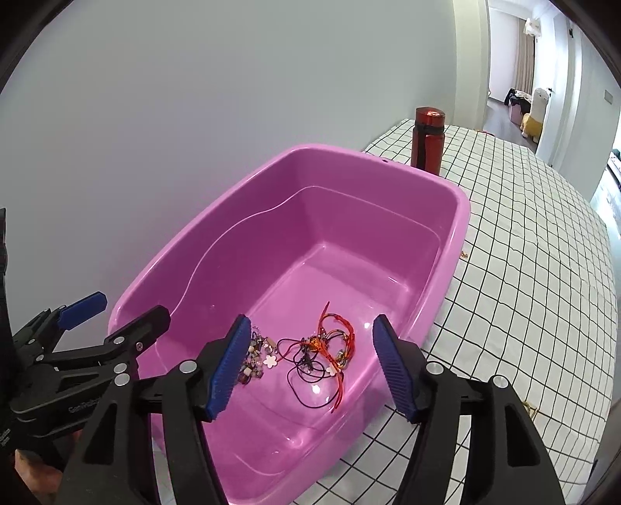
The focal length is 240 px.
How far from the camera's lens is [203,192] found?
32.7cm

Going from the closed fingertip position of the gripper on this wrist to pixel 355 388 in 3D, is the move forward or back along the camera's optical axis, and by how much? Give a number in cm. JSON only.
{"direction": "forward", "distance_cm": 15.2}

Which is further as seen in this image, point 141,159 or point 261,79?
point 261,79

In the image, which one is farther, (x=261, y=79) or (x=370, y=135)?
(x=370, y=135)

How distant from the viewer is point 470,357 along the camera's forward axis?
271 mm

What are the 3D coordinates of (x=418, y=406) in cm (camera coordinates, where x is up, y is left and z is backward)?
(-4.5, -3.4, -6.1)

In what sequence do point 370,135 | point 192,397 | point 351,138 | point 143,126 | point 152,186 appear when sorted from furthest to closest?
point 370,135 → point 351,138 → point 152,186 → point 143,126 → point 192,397

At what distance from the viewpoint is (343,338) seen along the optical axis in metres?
0.325

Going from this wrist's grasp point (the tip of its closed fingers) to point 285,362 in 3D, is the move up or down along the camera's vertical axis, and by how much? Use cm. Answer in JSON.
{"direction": "down", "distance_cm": 10.1}

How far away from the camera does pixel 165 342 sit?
0.816ft

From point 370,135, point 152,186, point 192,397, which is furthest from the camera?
point 370,135

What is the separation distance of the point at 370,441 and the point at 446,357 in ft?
0.508

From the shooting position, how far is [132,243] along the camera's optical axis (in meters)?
0.266

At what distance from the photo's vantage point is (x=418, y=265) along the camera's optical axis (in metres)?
0.310

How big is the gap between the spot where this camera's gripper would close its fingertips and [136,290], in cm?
20.5

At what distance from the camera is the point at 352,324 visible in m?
0.337

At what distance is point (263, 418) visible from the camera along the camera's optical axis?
0.274 m

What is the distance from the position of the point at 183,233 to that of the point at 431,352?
357 millimetres

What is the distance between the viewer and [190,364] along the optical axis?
75 millimetres

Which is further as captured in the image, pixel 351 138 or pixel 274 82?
pixel 351 138

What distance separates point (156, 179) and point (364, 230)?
0.308 m

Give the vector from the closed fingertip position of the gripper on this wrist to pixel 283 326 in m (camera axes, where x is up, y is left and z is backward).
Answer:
(-0.056, 0.044, -0.222)

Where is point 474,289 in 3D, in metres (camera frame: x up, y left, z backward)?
(-0.040, -0.273, -0.331)

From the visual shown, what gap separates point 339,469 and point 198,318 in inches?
10.87

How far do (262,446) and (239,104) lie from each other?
0.487 metres

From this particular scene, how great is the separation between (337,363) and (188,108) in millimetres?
401

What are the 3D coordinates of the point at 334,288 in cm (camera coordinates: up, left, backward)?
(-3.7, -3.7, -37.7)
